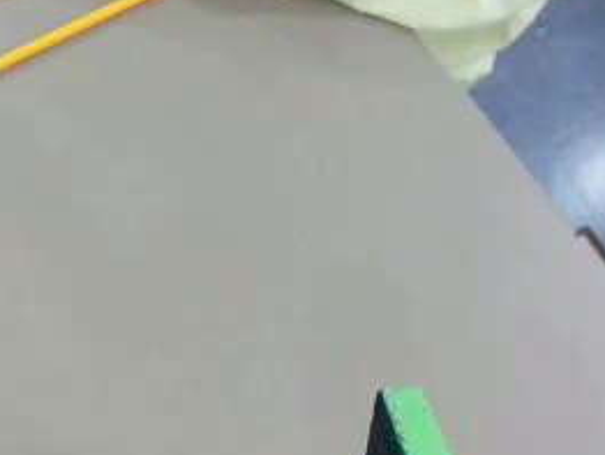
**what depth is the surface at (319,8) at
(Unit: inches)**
Approx. 22.8 inches.

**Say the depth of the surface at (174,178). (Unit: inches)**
Approx. 19.7 inches.

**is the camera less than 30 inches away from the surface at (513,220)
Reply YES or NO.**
YES.

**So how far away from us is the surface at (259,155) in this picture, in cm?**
Approx. 52.3 centimetres.

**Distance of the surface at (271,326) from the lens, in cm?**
Approx. 48.5 centimetres.

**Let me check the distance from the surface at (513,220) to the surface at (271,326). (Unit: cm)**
Approx. 18.9 centimetres.

